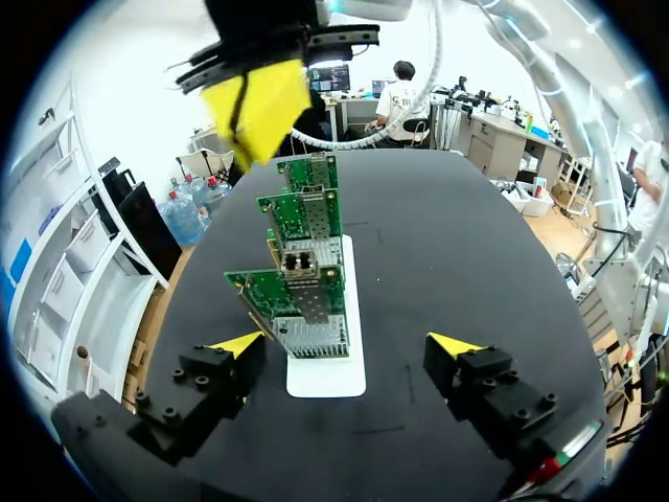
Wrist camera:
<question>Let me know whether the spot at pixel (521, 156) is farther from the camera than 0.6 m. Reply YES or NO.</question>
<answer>YES</answer>
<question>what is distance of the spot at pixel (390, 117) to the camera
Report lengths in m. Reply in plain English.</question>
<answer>The spot at pixel (390, 117) sits 1.587 m from the camera.</answer>
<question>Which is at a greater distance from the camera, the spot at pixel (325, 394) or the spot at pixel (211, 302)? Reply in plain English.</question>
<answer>Looking at the spot at pixel (325, 394) and the spot at pixel (211, 302), the one further back is the spot at pixel (211, 302).</answer>
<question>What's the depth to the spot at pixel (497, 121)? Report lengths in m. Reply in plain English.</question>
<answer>The picture puts the spot at pixel (497, 121) at a depth of 1.405 m.</answer>
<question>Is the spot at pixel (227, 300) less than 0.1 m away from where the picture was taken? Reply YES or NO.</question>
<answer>NO</answer>
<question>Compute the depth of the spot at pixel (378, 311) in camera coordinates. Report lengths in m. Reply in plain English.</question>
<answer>Seen from the camera, the spot at pixel (378, 311) lies at a depth of 0.253 m.</answer>
